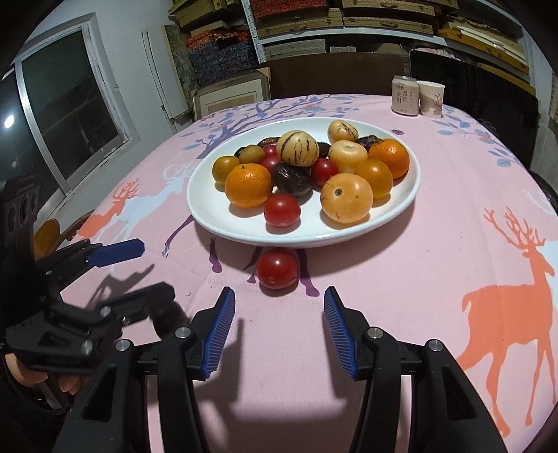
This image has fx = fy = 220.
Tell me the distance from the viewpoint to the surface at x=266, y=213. 0.176 metres
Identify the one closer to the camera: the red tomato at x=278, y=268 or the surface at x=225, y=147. the red tomato at x=278, y=268
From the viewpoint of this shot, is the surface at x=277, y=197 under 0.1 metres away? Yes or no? no
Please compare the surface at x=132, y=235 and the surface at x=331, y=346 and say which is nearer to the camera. the surface at x=331, y=346
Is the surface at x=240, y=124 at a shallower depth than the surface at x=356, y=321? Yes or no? no
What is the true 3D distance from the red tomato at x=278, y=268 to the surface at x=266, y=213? 0.054 metres
